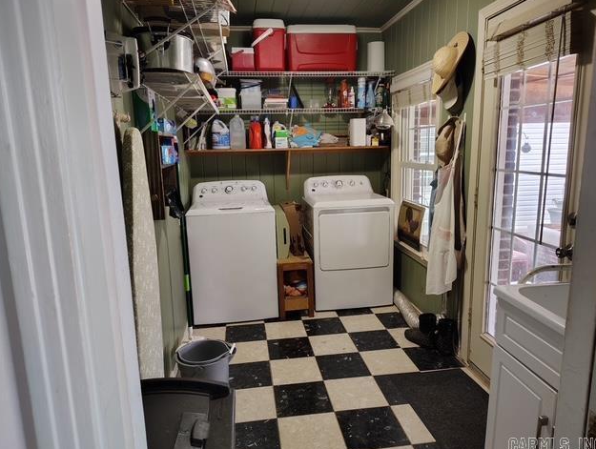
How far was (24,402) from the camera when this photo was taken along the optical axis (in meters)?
0.51

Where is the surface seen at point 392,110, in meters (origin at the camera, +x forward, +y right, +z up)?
(3.62, 0.84, 1.02)

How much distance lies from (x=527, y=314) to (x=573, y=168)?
2.59 feet

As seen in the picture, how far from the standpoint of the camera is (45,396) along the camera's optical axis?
0.52 meters

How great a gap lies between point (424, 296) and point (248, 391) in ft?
5.03

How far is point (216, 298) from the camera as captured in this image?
3.18m

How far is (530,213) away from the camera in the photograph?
6.55ft

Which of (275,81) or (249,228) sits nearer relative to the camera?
(249,228)

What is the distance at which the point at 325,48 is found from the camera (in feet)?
11.4

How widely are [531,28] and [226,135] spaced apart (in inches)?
95.0

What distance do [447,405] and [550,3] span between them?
1.96 meters

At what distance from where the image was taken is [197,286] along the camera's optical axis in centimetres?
313

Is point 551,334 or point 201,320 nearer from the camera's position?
point 551,334

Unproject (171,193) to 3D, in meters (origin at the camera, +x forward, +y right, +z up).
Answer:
(2.46, -0.77, 0.19)

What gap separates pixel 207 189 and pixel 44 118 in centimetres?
315

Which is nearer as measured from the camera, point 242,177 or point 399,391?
point 399,391

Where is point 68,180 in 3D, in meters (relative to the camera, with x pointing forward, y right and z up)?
(0.50, -0.28, 0.05)

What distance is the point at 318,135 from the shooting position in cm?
370

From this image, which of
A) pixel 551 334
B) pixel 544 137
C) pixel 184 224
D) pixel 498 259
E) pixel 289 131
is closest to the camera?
pixel 551 334

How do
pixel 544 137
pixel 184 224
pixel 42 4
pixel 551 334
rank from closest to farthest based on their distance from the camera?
pixel 42 4 → pixel 551 334 → pixel 544 137 → pixel 184 224

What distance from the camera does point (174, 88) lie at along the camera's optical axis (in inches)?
74.3

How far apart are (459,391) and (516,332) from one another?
1.15 metres

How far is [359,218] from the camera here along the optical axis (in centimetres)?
332
